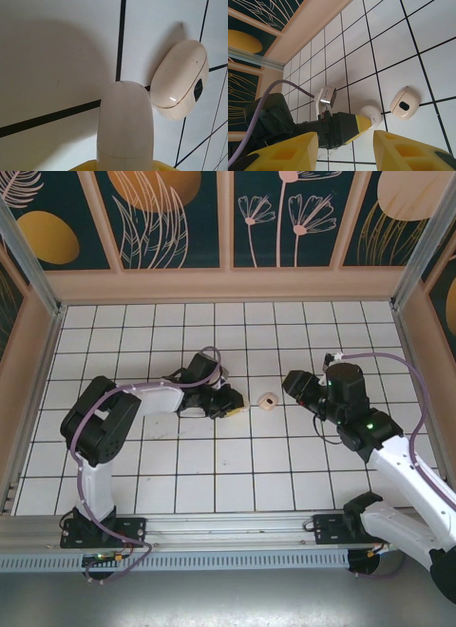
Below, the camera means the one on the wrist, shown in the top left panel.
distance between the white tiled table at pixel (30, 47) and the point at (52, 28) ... 0.4 inches
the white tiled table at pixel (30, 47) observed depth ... 3.0 inches
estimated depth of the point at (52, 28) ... 3.2 inches
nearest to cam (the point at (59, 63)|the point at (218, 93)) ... the point at (59, 63)
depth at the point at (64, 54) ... 3.5 inches
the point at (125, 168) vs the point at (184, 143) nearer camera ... the point at (125, 168)
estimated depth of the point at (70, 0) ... 3.3 inches
